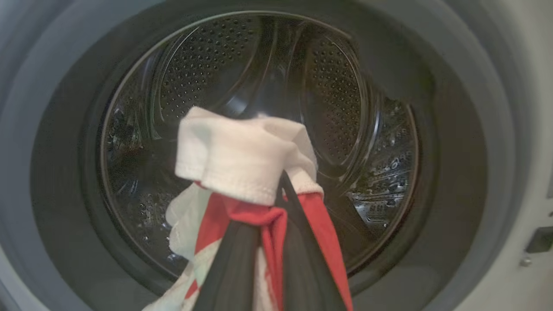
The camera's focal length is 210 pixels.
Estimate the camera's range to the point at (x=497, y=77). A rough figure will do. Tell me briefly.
The range from the camera to the point at (x=497, y=77) is 0.09 meters.
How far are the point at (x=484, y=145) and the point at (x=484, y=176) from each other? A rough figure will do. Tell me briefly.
Taking depth into account, the point at (x=484, y=145) and the point at (x=484, y=176) are 0.02 meters apart.
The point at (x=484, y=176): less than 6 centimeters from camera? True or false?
False
